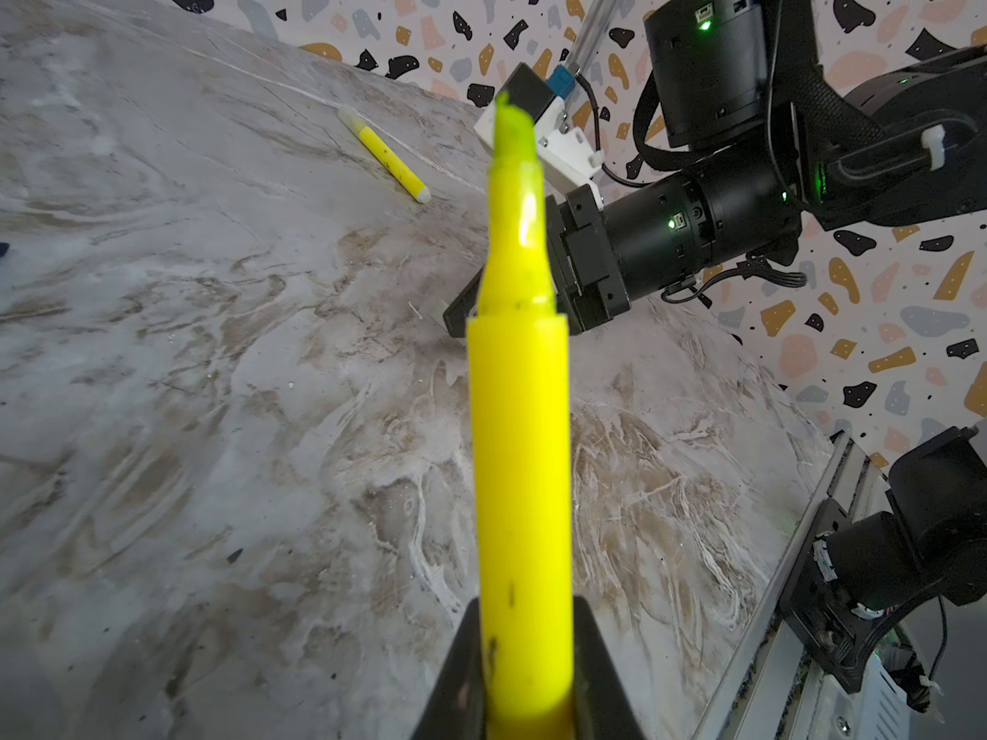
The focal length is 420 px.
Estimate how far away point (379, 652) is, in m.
0.18
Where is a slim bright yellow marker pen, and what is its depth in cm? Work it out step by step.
Location: (511, 358)
Edges: (472, 419), (568, 417)
Size in pixels = √((568 - 472)² + (419 - 417)²) = 96 px
Physical size ≈ 1.3 cm
Depth = focal length · physical size / size in pixels = 420 · 1.3 / 96 = 5.7 cm
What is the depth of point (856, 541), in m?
0.35
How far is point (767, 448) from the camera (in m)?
0.47
